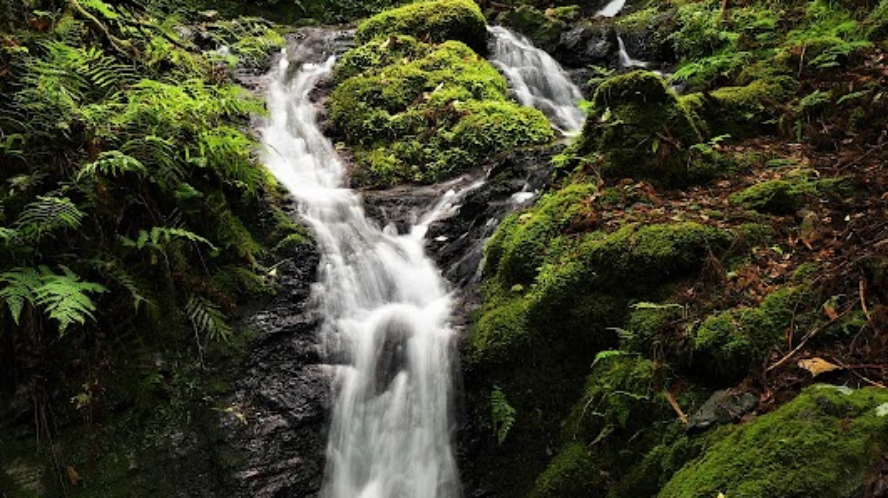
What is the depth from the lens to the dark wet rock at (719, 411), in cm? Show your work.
Edge pixels: (689, 417), (759, 397)
Actual size parallel to the image plane ≈ 40.0 cm
Size in pixels = √((759 - 689)² + (417 - 397)²) = 73 px
Focal length ≈ 720 px
Depth = focal length × actual size / size in pixels = 720 × 40.0 / 73 = 394.5 cm
